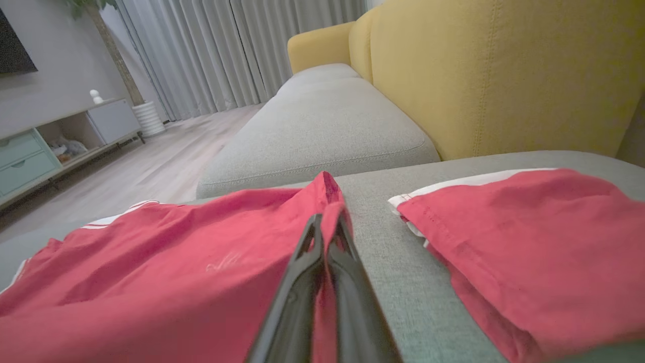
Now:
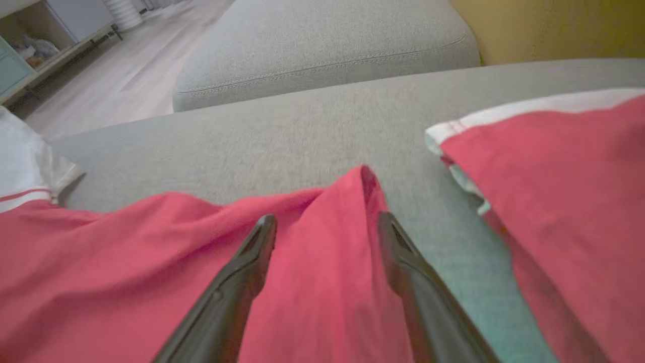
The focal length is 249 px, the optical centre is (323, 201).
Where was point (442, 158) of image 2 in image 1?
[401, 217]
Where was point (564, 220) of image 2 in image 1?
[467, 241]
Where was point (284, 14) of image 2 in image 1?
[290, 130]
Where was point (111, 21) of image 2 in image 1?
[137, 129]
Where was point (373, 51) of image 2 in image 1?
[357, 154]
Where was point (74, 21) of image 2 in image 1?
[106, 128]
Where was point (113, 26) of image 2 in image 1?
[138, 132]
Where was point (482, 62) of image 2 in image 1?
[441, 159]
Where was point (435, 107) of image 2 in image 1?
[399, 189]
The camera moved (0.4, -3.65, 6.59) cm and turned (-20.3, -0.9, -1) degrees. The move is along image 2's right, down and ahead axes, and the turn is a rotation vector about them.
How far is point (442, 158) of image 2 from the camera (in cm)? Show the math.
In image 1: (401, 217)
Lens distortion: small
With the camera's turn undone = (401, 217) rotated by (20.3, 0.9, 1) degrees = (409, 128)
Disparity in x = 409 - 442 = -33 px
Pixels from centre = 409 - 323 = 86 px
Depth = (focal length × move right - pixels from centre × move ahead) / disparity = (249 × 0.4 - 86 × 6.59) / (-33) = (99.6 - 566.74) / (-33) = -467.14 / (-33) = 14.2 cm
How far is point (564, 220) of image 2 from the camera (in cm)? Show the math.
In image 1: (467, 241)
Lens distortion: too large to triangulate
Depth by eye ≈ 9.1 cm
